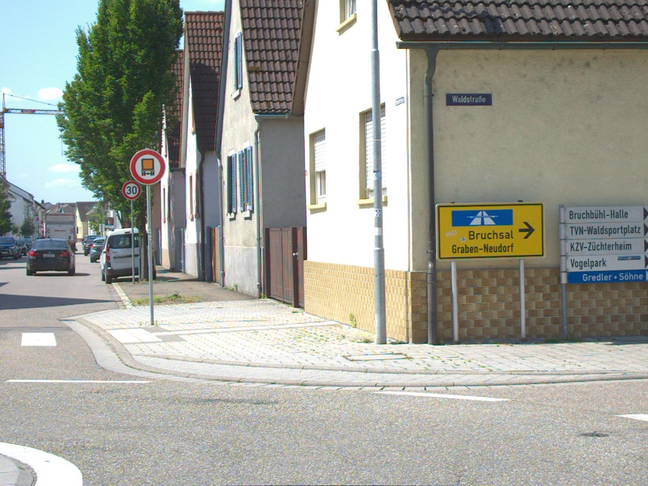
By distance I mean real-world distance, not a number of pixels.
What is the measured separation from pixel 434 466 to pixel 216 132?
3610cm

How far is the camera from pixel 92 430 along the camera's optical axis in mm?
10587

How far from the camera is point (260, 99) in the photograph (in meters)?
32.6

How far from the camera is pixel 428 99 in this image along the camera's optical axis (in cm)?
1741

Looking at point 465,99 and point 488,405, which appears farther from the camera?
point 465,99

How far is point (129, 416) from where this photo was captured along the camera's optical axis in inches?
452

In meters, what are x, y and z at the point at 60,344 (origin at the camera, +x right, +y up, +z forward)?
(-3.81, -1.45, 20.09)

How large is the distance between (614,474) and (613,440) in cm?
143

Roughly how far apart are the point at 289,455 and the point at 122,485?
1458 millimetres

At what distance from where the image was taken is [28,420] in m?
11.2

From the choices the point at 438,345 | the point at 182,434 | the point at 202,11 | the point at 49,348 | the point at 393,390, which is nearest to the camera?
the point at 182,434

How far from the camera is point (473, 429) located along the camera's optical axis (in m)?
10.2

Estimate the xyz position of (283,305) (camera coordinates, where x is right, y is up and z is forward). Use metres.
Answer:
(-0.82, -1.27, 28.14)

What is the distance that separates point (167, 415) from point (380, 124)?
31.4 ft

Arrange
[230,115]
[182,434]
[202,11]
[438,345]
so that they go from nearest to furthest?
[182,434] → [438,345] → [230,115] → [202,11]

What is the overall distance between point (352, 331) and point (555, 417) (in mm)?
9472

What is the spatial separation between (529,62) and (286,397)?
21.8 ft

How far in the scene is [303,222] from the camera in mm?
31028

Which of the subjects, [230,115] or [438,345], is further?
[230,115]

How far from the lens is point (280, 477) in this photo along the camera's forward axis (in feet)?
27.2

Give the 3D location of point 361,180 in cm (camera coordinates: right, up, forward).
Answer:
(57, 94, 2111)

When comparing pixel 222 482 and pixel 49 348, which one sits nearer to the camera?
pixel 222 482

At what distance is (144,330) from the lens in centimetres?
2243
